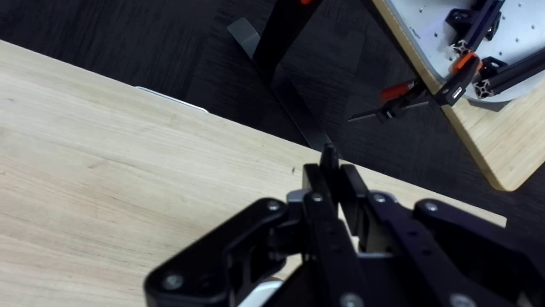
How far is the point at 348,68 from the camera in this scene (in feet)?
4.184

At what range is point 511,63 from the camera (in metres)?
0.461

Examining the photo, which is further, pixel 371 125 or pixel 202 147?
pixel 371 125

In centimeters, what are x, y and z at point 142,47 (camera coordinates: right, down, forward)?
(-46.5, -37.8, 110.3)

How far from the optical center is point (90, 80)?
26.7cm

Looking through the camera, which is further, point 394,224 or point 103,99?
point 103,99

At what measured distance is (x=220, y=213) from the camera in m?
0.286

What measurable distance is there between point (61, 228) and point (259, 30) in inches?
43.31

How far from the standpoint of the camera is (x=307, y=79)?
123.2 cm

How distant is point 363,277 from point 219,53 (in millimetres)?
1186

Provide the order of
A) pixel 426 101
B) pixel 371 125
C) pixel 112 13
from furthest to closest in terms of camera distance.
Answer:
pixel 371 125
pixel 112 13
pixel 426 101

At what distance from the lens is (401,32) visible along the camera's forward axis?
1.442 feet

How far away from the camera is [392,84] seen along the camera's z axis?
131.9 centimetres

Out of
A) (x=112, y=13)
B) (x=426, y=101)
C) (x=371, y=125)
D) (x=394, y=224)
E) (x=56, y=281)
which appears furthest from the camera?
(x=371, y=125)

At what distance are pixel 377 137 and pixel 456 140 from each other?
0.388 meters

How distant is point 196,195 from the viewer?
0.927ft

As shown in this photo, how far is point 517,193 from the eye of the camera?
56.40 inches

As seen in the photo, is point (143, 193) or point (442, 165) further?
point (442, 165)

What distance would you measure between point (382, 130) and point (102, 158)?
1193 mm

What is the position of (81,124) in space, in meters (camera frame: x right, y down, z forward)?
(-0.163, -0.025, 0.264)

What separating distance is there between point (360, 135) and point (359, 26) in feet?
1.489

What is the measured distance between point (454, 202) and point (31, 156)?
1.350ft

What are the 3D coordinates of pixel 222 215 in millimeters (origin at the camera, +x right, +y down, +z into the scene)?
(-48, 56, 287)
